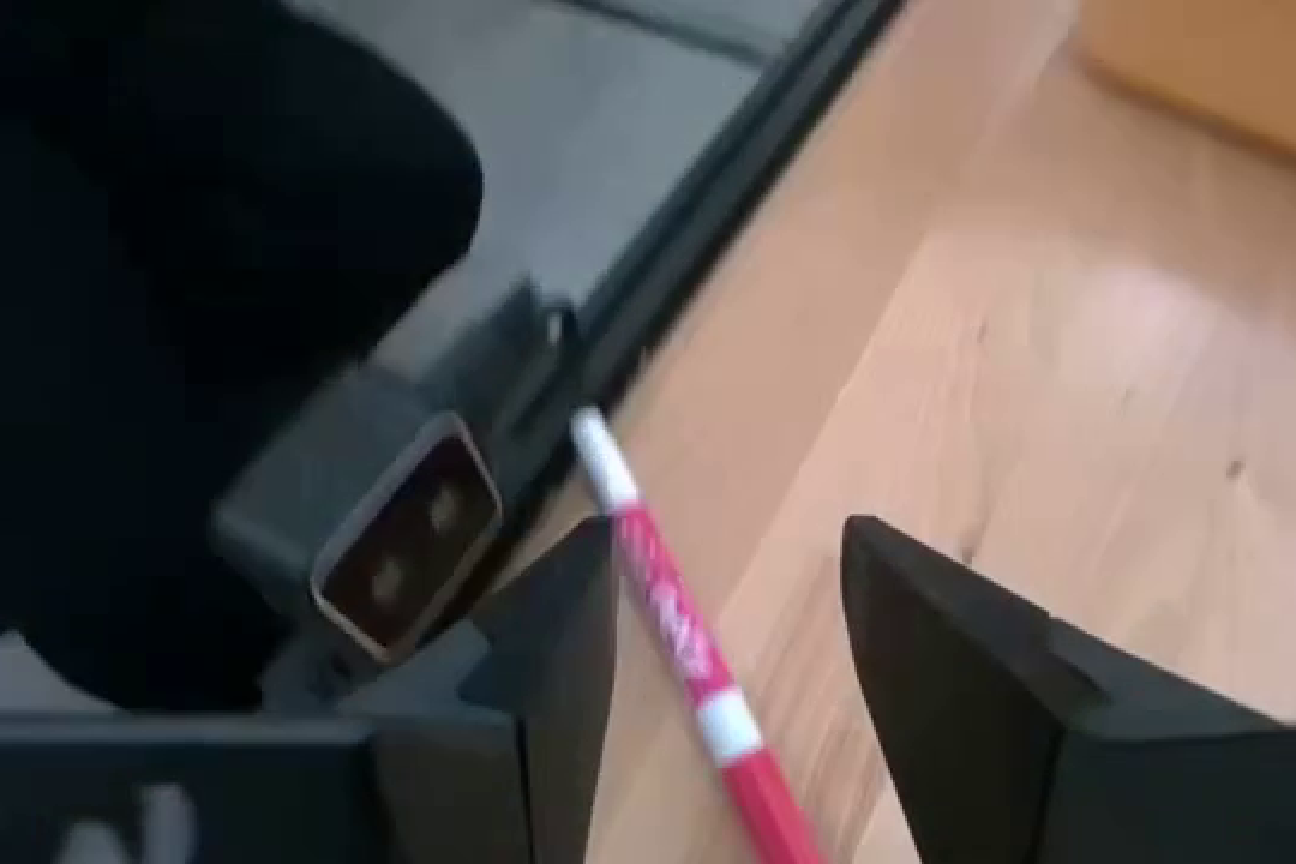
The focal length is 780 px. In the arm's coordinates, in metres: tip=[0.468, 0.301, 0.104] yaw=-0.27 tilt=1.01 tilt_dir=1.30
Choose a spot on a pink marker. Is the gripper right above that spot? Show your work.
Pink marker: at (678, 630)
Where the gripper would land: (688, 743)
Error right in the image ≈ -0.002 m
Error up in the image ≈ 0.025 m
Image right, in the arm's axes = (cos(yaw), sin(yaw)) = (cos(-0.27), sin(-0.27)) = (0.964, -0.267)
Image up, in the arm's axes = (-sin(yaw), cos(yaw)) = (0.267, 0.964)
Move = error right · image right + error up · image up = -0.002 · (0.964, -0.267) + 0.025 · (0.267, 0.964) = (0.005, 0.025) m
Goal = tip + move = (0.468, 0.301) + (0.005, 0.025) = (0.473, 0.326) m
Distance to move = √(0.005² + 0.025²) = 0.025 m
Lined up (within 0.02 m)? 0.025 ≥ 0.02, so no
